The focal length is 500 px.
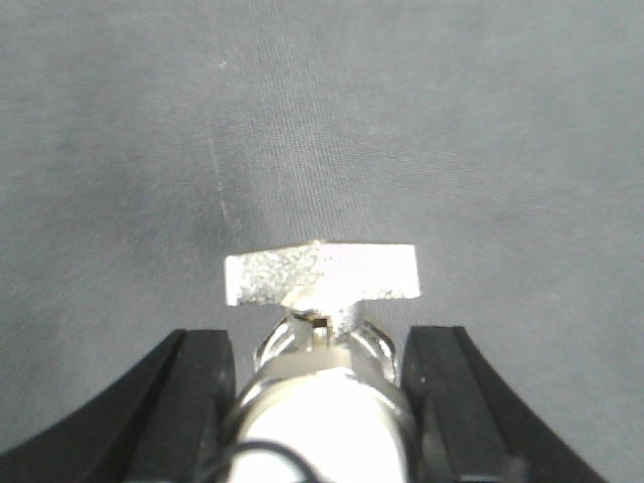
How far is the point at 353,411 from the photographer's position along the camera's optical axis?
3.49 inches

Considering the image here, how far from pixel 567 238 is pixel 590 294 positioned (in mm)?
34

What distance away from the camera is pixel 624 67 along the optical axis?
31.7 cm

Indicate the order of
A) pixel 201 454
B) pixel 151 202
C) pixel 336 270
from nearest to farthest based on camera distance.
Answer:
1. pixel 201 454
2. pixel 336 270
3. pixel 151 202

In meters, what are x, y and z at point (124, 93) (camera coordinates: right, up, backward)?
(-0.110, 0.076, -0.297)

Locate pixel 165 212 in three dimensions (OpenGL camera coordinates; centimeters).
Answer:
(-8.4, 0.4, -28.9)

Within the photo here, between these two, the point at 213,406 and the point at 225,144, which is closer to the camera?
the point at 213,406

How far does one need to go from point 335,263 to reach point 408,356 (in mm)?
25

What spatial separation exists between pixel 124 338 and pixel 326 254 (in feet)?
0.686

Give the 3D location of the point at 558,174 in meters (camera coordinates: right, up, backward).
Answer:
(0.150, 0.028, -0.304)

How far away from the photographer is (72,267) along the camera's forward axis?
0.283 metres

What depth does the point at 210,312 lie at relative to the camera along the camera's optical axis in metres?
0.282

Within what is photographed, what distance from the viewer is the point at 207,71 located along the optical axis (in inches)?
11.91

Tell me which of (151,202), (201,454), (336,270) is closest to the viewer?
(201,454)

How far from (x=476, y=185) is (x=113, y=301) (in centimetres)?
22.1

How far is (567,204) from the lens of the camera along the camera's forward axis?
0.987ft

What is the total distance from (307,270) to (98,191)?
0.720 feet

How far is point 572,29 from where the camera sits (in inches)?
12.56

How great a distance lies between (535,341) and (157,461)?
0.265 metres

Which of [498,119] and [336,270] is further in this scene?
[498,119]

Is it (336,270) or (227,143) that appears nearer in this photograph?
(336,270)

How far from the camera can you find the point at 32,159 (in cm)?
29.0

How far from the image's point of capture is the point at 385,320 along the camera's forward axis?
0.283 metres
